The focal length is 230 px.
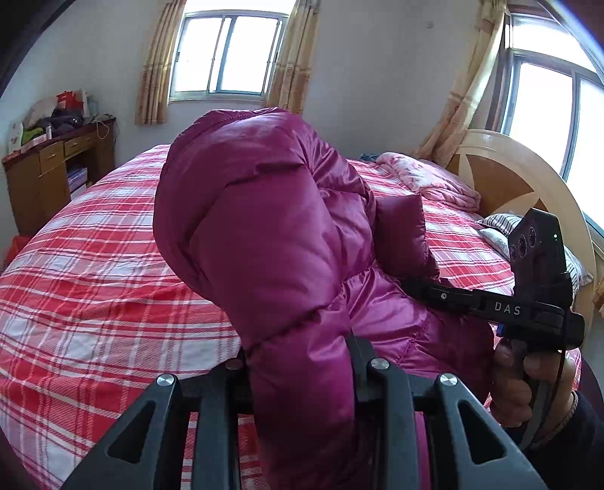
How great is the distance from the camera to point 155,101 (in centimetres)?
137.6

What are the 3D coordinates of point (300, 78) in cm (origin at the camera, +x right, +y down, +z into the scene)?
(-2.8, -157.0, 157.4)

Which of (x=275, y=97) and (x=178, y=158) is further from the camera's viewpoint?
(x=275, y=97)

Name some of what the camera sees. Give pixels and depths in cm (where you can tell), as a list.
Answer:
- bed (94, 264)
- headboard (502, 177)
- magenta puffer jacket (264, 226): 7.9 cm
- pink quilt (430, 177): 101.3 cm

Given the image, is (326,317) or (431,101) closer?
(326,317)

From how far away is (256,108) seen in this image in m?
1.783

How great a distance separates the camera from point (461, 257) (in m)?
0.555

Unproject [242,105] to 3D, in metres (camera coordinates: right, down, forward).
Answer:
(-0.563, -1.413, 1.743)

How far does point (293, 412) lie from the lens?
6.6 centimetres

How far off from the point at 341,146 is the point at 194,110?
1.475 metres

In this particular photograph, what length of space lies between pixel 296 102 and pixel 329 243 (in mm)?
2124

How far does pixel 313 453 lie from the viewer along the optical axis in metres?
0.062

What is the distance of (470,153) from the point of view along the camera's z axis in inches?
43.36

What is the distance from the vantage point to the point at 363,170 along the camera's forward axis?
1.180m

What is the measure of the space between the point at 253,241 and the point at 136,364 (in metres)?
0.231

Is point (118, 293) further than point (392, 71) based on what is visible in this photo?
No

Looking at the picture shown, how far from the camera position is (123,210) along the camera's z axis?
425 millimetres

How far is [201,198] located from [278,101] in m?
2.097
